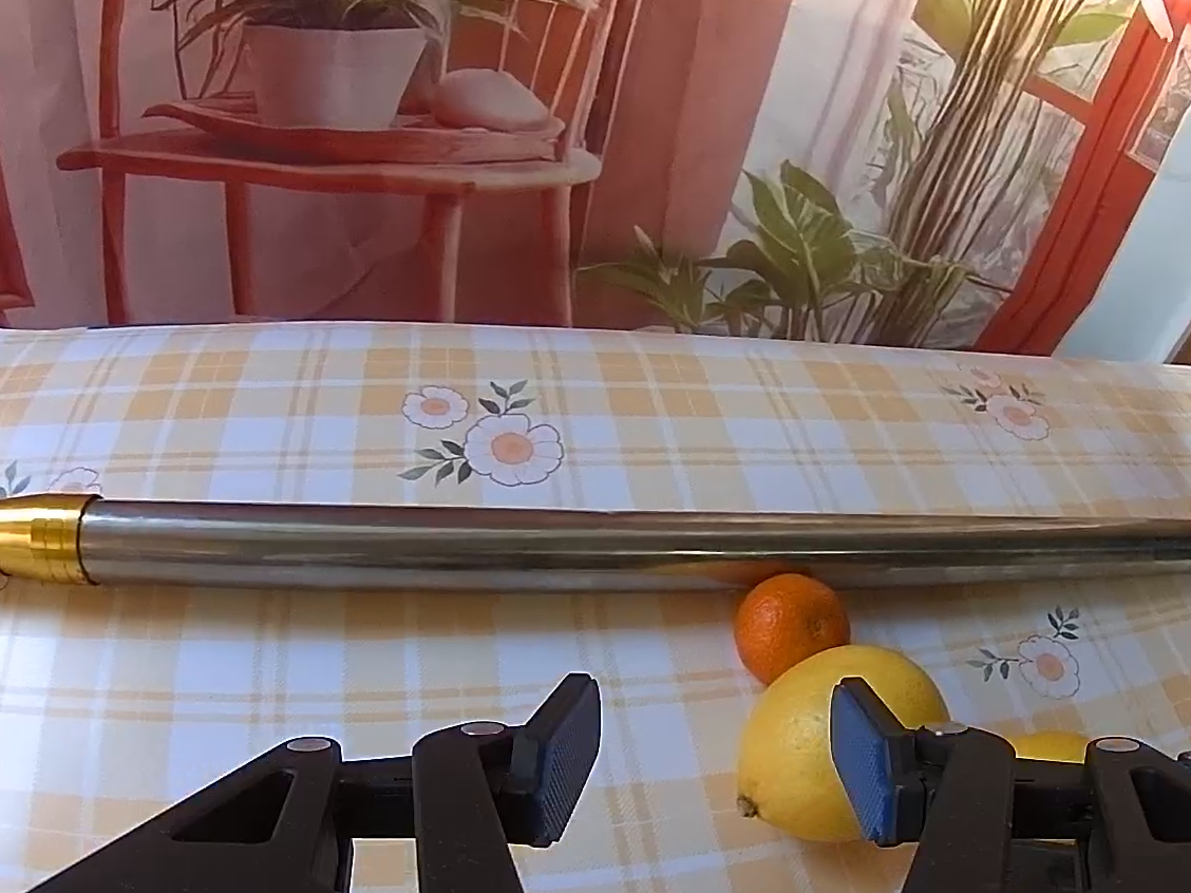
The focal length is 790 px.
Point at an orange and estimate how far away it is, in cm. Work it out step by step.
Location: (787, 619)
Opposite edges: (737, 647), (837, 595)
Span in the image = √((837 − 737)² + (647 − 595)²) = 113 px
Real span ≈ 3.6 cm
Distance = focal length × real span / span in the image = 790 × 3.6 / 113 = 25.2 cm
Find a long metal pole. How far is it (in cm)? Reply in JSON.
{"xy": [53, 537], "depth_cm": 19.0}
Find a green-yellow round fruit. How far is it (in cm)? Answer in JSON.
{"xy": [787, 776], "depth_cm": 19.8}
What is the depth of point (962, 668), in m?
0.282
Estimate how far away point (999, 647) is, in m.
0.293
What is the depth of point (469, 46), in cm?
48.1
